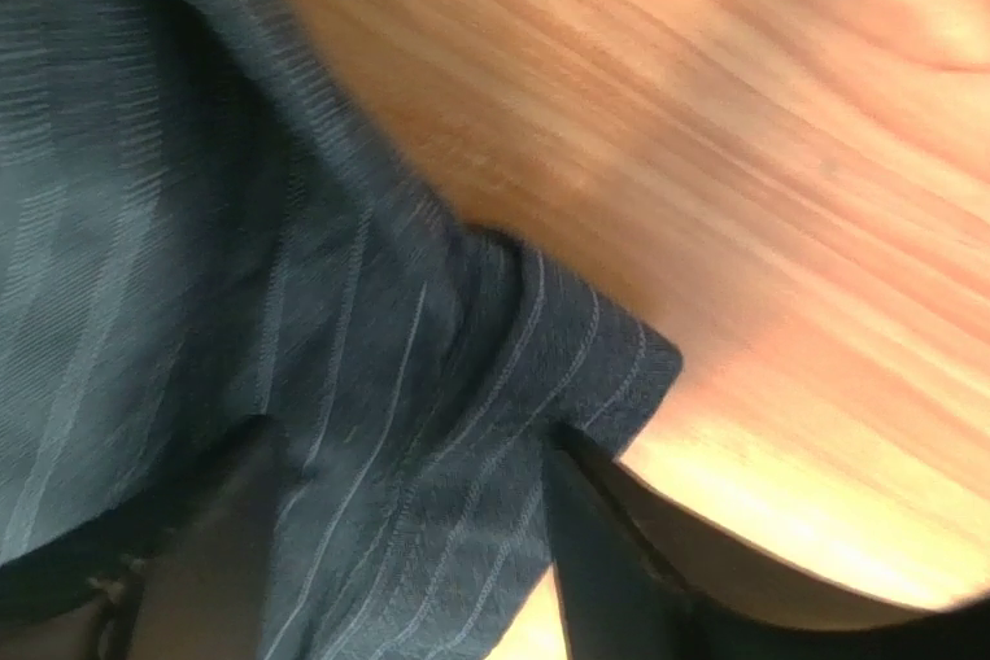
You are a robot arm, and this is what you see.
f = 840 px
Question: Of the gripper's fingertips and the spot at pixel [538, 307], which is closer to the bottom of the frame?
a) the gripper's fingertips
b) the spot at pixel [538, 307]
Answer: a)

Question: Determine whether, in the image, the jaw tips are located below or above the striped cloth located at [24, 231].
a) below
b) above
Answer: a)

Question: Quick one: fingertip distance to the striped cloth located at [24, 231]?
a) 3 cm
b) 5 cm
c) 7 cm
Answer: c)

